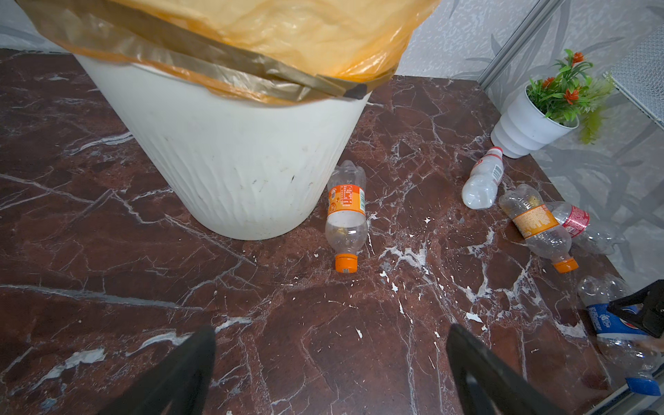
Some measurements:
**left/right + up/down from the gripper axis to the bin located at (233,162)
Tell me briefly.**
Go 7.2 cm to the left and 3.7 cm up.

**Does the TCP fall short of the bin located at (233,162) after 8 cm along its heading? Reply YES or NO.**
YES

